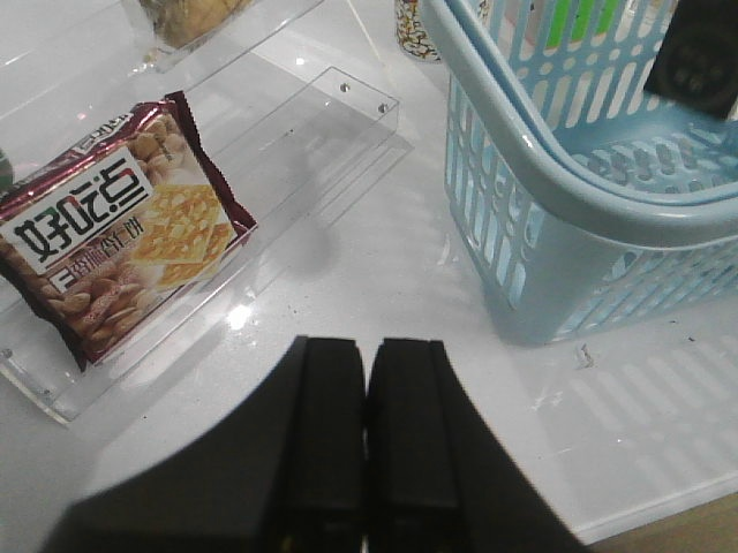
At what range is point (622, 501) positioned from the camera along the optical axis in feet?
1.091

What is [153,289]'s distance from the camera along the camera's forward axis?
1.218ft

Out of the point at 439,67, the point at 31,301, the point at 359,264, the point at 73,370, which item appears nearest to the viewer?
the point at 31,301

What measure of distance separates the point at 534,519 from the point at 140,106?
344 millimetres

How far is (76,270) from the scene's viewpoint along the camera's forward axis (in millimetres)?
327

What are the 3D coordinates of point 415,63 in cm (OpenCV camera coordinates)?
(4.6, -18.8, 56.9)

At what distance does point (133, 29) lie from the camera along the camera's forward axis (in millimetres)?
410

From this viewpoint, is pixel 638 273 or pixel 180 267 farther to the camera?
pixel 180 267

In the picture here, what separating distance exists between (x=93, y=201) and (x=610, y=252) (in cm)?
27.7

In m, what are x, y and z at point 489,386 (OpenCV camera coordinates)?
(0.079, 0.089, 0.373)

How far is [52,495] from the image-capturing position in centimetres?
33.3

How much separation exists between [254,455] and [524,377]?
0.329 meters

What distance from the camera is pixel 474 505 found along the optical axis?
0.071 meters

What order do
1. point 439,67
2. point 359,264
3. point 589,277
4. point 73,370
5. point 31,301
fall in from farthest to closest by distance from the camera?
point 439,67, point 359,264, point 73,370, point 31,301, point 589,277

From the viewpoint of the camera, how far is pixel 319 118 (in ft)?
1.717

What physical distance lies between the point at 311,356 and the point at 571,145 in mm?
439

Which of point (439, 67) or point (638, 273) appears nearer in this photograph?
point (638, 273)

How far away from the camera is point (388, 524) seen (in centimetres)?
7.2

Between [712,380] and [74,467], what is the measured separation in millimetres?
406

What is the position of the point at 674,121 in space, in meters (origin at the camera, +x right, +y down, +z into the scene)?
(0.269, -0.115, 0.505)

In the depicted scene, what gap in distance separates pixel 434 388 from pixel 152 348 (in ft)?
1.089

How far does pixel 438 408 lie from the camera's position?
0.301ft

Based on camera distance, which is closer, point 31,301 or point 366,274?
point 31,301
